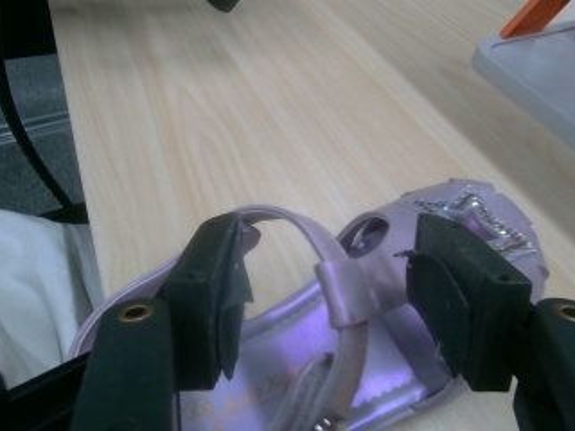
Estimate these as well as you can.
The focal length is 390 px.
(1) So which is further, the spot at (x=421, y=106) or the spot at (x=410, y=268)?
Solution: Of the spot at (x=421, y=106) and the spot at (x=410, y=268), the more distant from the viewpoint is the spot at (x=421, y=106).
(2) What's the distance between the spot at (x=428, y=203) and the spot at (x=541, y=45)?
Solution: The segment joining the spot at (x=428, y=203) and the spot at (x=541, y=45) has a length of 23.6 cm.
(3) The spot at (x=410, y=268) is how far from the spot at (x=505, y=331)?
Solution: A string stretched from the spot at (x=505, y=331) to the spot at (x=410, y=268) would measure 3.2 cm.
(4) What's the z-distance of the spot at (x=428, y=203) from the camera?
Solution: Relative to the camera, the spot at (x=428, y=203) sits at a depth of 13.3 cm.
